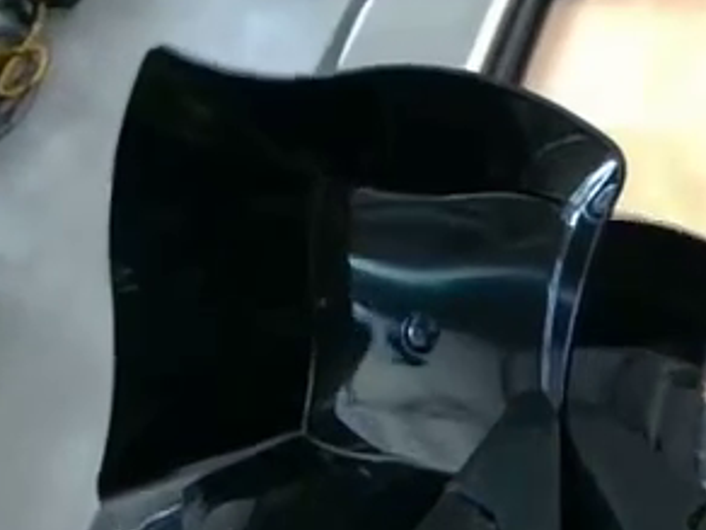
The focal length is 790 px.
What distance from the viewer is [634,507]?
2.73 inches

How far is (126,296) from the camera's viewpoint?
6.03 inches

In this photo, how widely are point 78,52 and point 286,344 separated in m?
2.703

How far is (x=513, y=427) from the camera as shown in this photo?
91mm

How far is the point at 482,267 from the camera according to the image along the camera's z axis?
0.452 ft

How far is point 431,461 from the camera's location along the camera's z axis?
141mm

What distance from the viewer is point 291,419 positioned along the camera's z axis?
160mm

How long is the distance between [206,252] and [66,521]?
166.0 centimetres

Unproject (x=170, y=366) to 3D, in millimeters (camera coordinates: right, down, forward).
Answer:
(-34, 19, 156)

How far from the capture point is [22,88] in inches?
106.55

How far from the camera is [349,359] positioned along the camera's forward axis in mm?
155

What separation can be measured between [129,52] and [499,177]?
2.513 m

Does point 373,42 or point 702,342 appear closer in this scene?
point 702,342

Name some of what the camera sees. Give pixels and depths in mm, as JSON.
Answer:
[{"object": "glossy black square dish", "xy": [330, 313], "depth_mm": 158}]

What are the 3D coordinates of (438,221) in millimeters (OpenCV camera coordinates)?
(16, -8, 144)

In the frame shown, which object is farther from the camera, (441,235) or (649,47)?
(649,47)

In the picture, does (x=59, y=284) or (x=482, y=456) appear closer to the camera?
(x=482, y=456)

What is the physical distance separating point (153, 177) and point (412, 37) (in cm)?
176.2
